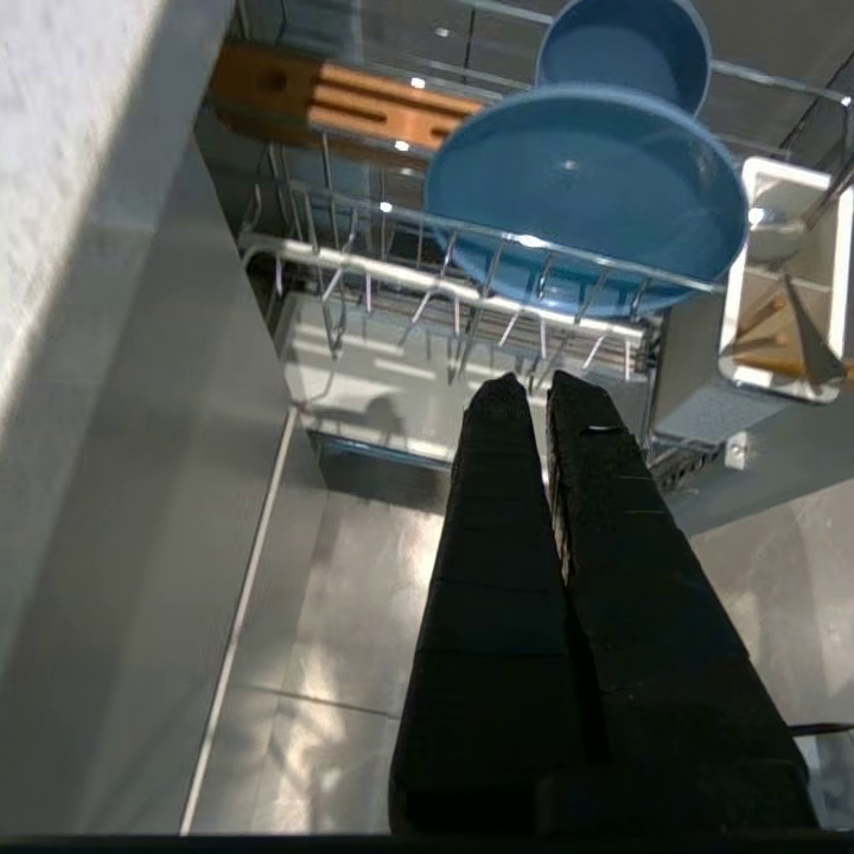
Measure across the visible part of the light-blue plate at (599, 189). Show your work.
Physical size: about 16.3 cm
Endpoints: (457, 220), (731, 162)
Size in pixels = sqrt((731 - 457)^2 + (220 - 162)^2) = 280 px
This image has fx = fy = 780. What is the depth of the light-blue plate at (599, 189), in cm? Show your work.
Distance from the camera = focal length * physical size / size in pixels = 780 * 16.3 / 280 = 45.4 cm
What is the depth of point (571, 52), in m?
0.487
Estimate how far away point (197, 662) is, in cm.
42.6
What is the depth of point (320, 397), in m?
0.825
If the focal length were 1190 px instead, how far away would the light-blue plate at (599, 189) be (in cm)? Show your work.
Distance from the camera = focal length * physical size / size in pixels = 1190 * 16.3 / 280 = 69.3 cm
